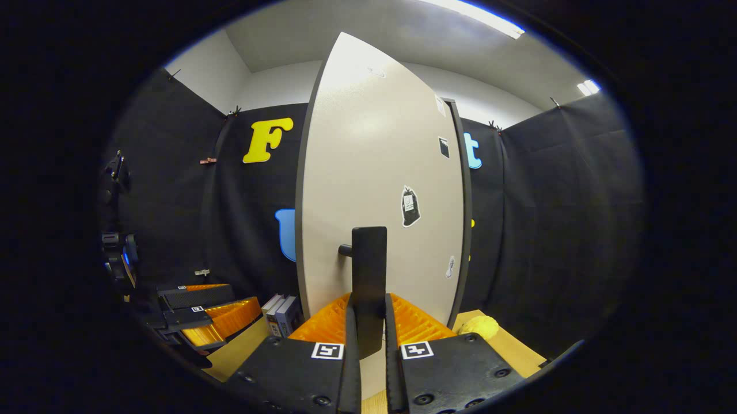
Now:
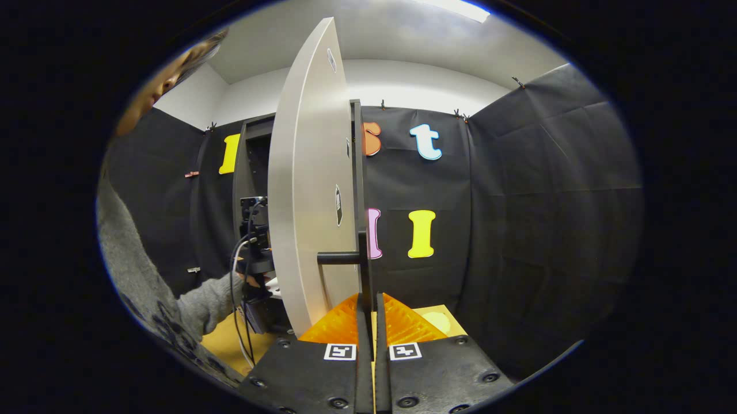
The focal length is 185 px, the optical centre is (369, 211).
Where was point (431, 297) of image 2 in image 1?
[464, 301]
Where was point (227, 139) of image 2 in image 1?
[254, 125]
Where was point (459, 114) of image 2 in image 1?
[493, 125]
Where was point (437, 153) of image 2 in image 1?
[478, 162]
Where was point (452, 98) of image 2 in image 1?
[483, 108]
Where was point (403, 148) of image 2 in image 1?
hidden
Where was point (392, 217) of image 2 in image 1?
hidden
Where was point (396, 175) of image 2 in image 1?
hidden
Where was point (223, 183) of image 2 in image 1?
[246, 173]
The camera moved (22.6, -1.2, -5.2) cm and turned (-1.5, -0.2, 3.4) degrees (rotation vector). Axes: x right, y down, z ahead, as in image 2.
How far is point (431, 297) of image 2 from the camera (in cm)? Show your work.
In image 1: (464, 301)
Lens distortion: too large to triangulate
Depth by eye ≈ 95.1 cm
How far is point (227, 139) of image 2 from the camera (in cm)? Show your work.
In image 1: (254, 125)
Lens distortion: too large to triangulate
Depth by eye ≈ 83.3 cm
